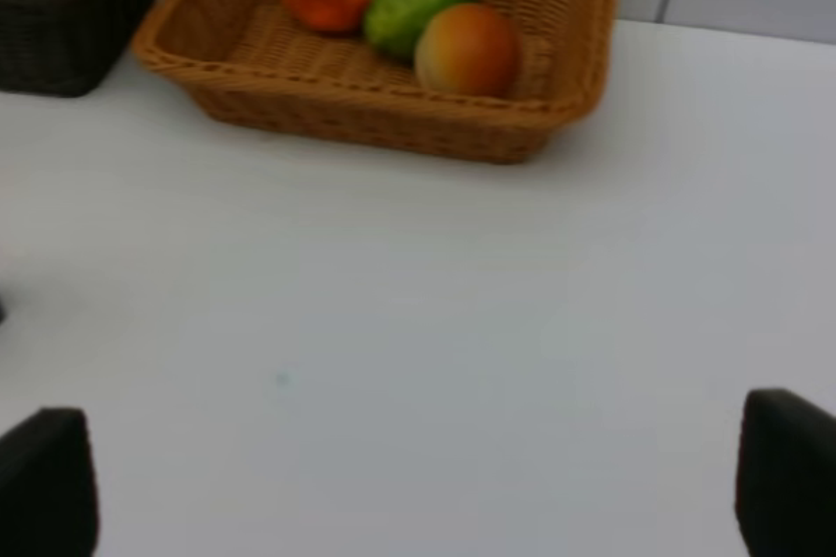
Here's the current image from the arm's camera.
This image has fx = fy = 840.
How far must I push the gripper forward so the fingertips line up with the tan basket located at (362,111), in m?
Roughly 0.414 m.
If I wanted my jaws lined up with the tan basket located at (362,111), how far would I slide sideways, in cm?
Left: 1.8 cm.
